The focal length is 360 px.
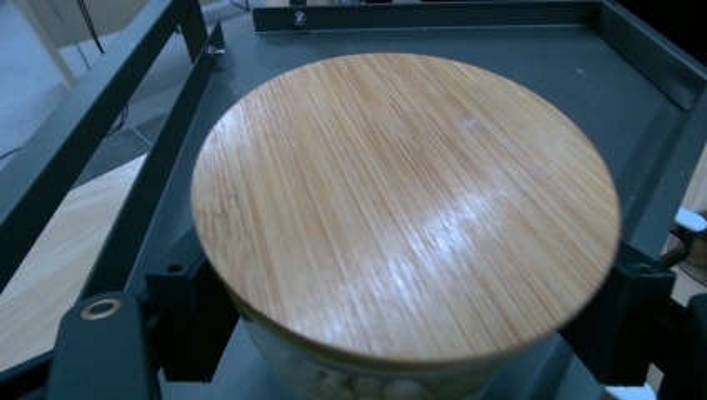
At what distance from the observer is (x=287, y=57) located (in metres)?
0.219

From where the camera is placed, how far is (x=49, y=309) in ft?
0.851

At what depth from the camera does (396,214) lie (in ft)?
0.182

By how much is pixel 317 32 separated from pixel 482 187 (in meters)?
0.218

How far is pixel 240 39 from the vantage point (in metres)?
0.230

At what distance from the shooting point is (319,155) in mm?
63

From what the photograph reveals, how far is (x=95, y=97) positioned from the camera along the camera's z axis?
133 millimetres

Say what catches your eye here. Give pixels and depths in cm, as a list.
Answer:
- lidded jar [404, 207]: 5.6 cm

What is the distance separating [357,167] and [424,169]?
1.1cm

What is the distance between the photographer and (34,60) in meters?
1.623

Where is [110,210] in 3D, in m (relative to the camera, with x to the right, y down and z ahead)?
(-0.218, 0.009, 0.322)

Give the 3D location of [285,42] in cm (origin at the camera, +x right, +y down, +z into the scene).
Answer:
(-4.3, -10.2, 23.2)

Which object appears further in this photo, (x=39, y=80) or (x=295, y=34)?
(x=39, y=80)

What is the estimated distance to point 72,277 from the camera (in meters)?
0.276

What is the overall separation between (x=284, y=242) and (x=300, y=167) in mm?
15

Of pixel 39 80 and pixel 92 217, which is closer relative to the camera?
pixel 92 217

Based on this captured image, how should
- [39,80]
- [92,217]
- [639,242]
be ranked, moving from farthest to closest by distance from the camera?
[39,80] > [92,217] > [639,242]

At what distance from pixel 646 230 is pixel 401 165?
13.9 cm
